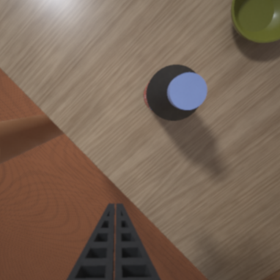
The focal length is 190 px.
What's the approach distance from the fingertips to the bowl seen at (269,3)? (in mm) 284 mm
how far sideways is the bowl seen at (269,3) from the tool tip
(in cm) Right by 24.3 cm
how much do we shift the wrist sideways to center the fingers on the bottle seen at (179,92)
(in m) Right by 0.052 m
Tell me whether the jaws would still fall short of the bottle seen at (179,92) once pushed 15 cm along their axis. No
